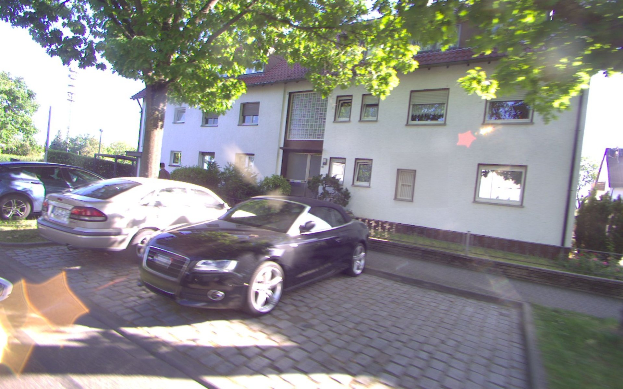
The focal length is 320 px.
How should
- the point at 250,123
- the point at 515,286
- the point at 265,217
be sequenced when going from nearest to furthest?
the point at 265,217 → the point at 515,286 → the point at 250,123

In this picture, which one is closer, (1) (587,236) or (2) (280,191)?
(1) (587,236)

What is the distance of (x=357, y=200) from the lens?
566 inches

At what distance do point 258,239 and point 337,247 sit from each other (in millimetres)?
1739

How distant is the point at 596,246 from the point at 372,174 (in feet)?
25.8

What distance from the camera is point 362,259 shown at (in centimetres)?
636

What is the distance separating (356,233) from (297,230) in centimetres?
171

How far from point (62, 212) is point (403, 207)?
1127cm

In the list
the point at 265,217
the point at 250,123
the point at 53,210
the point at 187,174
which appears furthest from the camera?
the point at 250,123

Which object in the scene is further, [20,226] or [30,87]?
[30,87]

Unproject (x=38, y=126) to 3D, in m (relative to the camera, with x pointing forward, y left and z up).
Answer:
(34.40, 29.52, 7.90)

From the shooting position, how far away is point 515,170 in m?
11.4

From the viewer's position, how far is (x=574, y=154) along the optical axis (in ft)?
34.0

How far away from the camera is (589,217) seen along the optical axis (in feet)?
34.1

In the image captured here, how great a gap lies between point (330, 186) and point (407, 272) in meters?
8.13

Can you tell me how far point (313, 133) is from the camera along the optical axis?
1605 centimetres

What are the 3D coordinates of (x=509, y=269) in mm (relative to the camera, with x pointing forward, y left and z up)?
(7085, -4346, -1420)

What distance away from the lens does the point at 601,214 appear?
10187 millimetres

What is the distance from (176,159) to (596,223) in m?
22.8

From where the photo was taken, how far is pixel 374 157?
13992 mm

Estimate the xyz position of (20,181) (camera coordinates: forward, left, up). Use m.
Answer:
(7.87, 7.18, 0.52)

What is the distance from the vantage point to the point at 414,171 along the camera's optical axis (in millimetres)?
13386
